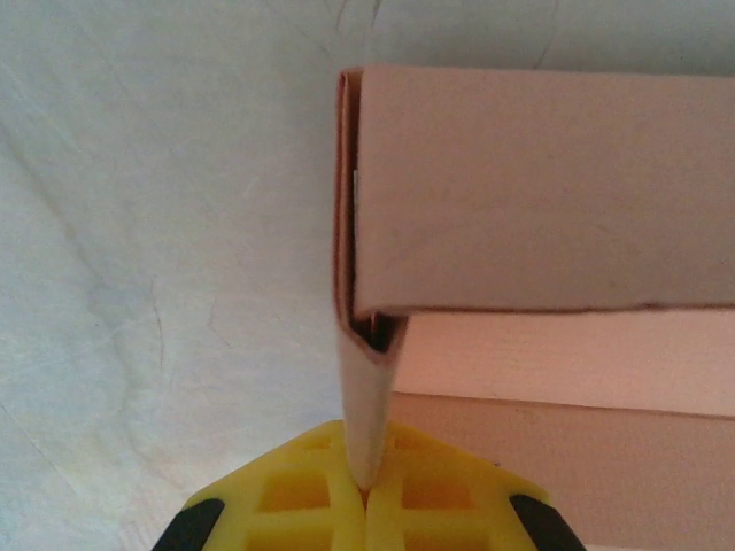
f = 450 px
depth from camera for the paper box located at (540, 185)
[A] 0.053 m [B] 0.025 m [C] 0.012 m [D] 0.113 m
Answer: [A]
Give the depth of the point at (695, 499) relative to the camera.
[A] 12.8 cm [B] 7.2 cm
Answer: [A]
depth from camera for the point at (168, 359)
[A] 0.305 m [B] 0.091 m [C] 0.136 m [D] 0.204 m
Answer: [C]
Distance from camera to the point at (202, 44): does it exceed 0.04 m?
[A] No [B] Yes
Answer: [B]
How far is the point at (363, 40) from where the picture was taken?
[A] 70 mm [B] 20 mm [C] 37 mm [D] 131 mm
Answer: [A]
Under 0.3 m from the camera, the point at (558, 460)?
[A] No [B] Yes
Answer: [B]
